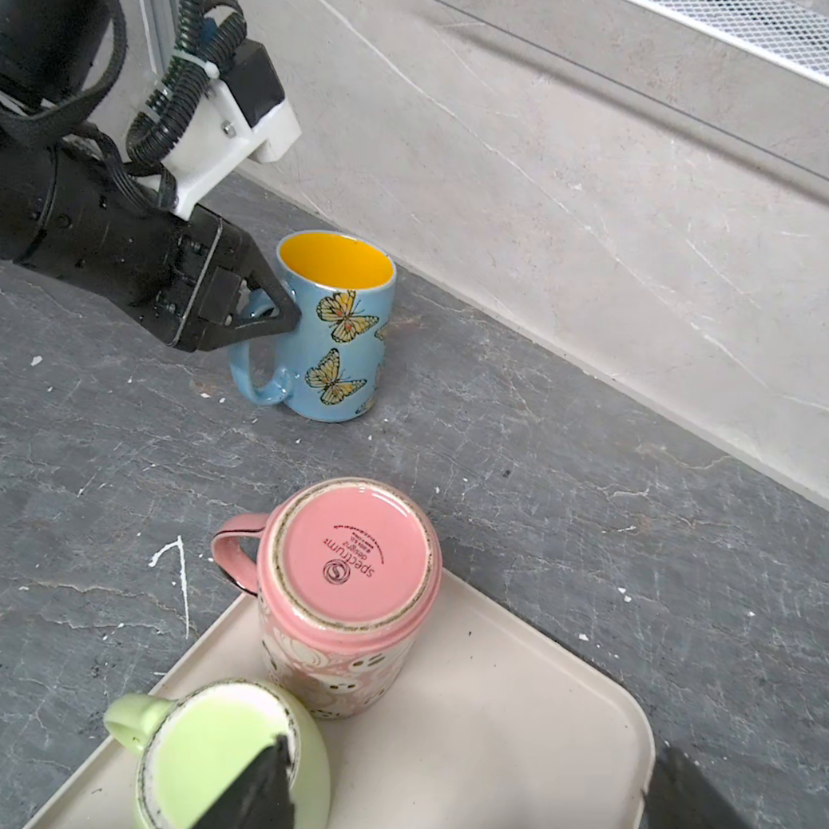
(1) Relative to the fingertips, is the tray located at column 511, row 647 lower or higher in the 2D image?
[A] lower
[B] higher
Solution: B
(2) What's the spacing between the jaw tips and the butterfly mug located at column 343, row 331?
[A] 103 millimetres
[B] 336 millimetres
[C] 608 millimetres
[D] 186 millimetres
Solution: B
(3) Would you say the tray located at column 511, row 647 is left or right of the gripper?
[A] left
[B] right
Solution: B
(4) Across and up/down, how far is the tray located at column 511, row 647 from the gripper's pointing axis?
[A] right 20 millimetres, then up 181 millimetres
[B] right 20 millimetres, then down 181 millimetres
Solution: B
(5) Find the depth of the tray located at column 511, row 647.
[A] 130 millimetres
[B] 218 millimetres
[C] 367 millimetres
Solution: C
